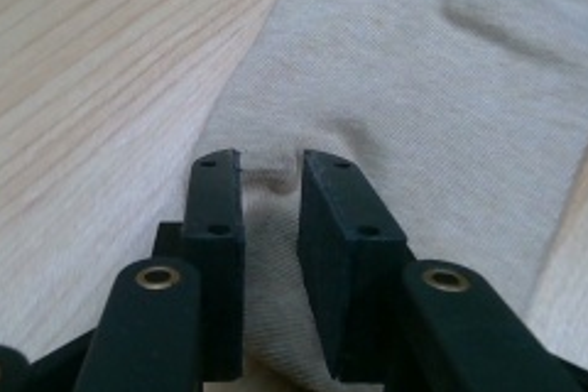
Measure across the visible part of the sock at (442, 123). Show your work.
True span: about 7.3 cm
Edges: (253, 47), (571, 176)
Span in pixels = sqrt((571 - 253)^2 + (176 - 47)^2) = 343 px
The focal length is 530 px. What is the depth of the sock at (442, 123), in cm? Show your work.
Distance from the camera = focal length * true span / span in pixels = 530 * 7.3 / 343 = 11.3 cm
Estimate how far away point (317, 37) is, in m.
0.128
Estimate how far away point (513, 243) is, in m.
0.096
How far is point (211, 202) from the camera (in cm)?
8.1
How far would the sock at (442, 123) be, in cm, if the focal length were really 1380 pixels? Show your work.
Distance from the camera = focal length * true span / span in pixels = 1380 * 7.3 / 343 = 29.4 cm
